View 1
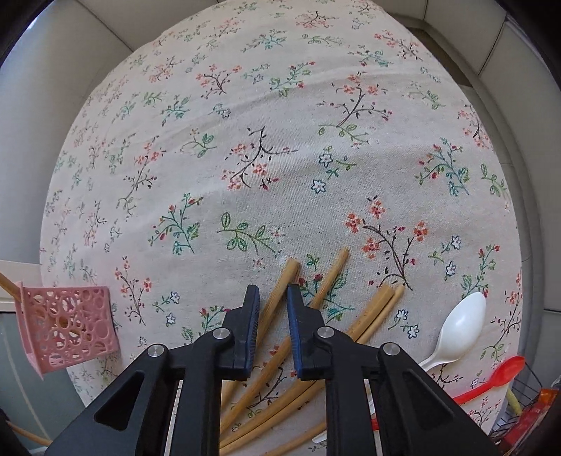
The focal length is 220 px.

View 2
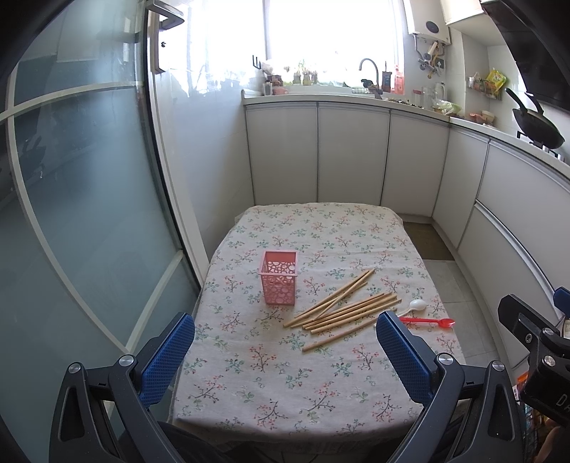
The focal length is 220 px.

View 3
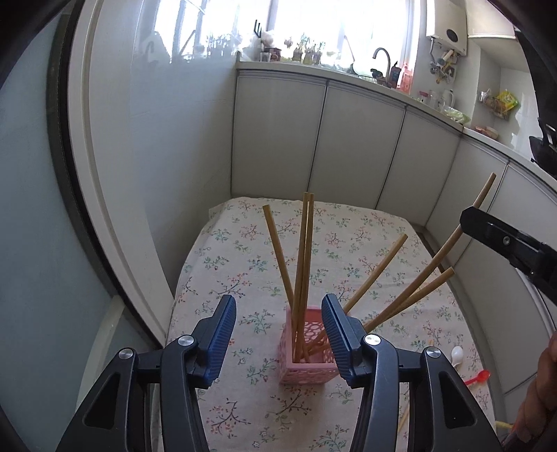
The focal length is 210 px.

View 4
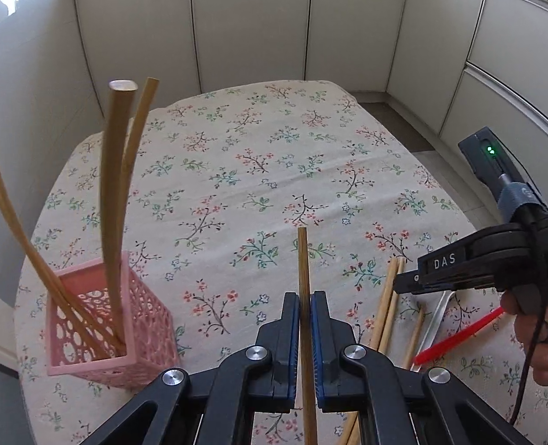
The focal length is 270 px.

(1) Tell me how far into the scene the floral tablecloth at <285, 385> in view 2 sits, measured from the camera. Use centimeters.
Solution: Maybe 34.0 centimeters.
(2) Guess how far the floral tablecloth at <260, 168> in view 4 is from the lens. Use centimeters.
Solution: 37.1 centimeters.
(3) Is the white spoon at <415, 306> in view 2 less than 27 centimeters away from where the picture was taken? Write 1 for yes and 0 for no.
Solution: 0
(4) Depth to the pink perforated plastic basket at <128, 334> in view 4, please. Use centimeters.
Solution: Estimated at 13.0 centimeters.
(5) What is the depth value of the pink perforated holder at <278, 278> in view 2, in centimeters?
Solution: Looks like 43.6 centimeters.
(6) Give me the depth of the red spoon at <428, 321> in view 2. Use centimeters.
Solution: I'd estimate 40.5 centimeters.
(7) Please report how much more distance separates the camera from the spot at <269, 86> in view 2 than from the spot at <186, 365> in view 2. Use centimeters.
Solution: 84.3 centimeters, approximately.
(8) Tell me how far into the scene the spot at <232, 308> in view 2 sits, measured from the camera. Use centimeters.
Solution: 48.0 centimeters from the camera.
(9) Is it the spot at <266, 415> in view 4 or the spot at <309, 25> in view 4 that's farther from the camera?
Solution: I'd go with the spot at <309, 25> in view 4.
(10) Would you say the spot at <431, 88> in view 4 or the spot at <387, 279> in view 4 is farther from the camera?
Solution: The more distant is the spot at <431, 88> in view 4.
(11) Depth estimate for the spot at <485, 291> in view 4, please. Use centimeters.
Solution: 23.5 centimeters.
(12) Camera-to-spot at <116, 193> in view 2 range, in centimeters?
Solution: Somewhere near 25.5 centimeters.
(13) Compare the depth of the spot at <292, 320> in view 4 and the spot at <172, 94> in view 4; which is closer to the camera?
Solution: The closer one is the spot at <292, 320> in view 4.
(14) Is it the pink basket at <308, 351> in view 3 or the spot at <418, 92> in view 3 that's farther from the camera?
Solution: The farther one is the spot at <418, 92> in view 3.
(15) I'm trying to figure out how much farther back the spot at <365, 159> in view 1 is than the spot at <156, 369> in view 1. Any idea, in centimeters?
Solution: The gap is 7.0 centimeters.
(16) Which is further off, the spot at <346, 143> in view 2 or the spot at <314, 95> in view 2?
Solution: The spot at <346, 143> in view 2 is the more distant one.
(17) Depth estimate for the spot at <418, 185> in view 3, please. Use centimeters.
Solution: The camera is 99.6 centimeters from the spot at <418, 185> in view 3.
